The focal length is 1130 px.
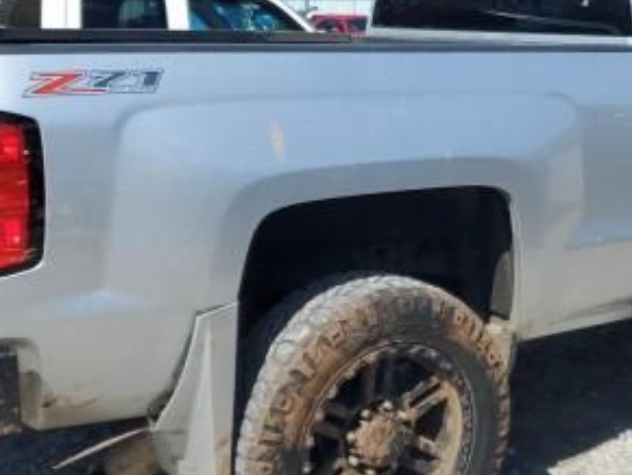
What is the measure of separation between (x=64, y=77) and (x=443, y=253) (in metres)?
1.50

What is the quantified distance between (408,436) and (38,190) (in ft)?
4.25

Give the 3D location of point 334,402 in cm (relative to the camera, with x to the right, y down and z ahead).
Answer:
(6, 46, 322)

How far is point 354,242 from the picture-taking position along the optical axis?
3.52 metres

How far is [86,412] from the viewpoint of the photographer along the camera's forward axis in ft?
9.64

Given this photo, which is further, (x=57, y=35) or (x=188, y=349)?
(x=57, y=35)

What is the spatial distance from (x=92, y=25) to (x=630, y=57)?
7284 millimetres

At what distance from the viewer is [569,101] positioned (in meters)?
3.42

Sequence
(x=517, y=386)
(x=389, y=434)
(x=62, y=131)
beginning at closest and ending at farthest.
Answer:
(x=62, y=131) → (x=389, y=434) → (x=517, y=386)

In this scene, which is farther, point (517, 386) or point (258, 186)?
point (517, 386)

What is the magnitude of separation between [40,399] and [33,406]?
24 mm

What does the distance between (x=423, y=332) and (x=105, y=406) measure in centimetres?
88

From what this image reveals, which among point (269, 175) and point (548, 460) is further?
point (548, 460)

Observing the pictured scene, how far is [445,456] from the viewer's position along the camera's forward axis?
11.2 ft

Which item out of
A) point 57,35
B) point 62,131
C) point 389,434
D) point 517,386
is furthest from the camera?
point 517,386

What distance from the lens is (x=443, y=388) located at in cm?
336

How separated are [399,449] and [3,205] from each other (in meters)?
1.32

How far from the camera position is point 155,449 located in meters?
3.16

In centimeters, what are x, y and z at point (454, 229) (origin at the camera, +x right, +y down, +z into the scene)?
(45, -2, 365)

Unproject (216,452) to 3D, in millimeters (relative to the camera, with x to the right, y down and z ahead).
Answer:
(-249, 549, 3028)

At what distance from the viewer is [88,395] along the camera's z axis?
290 cm

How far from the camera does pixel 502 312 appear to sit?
3597mm

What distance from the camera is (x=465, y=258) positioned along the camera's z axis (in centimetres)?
370
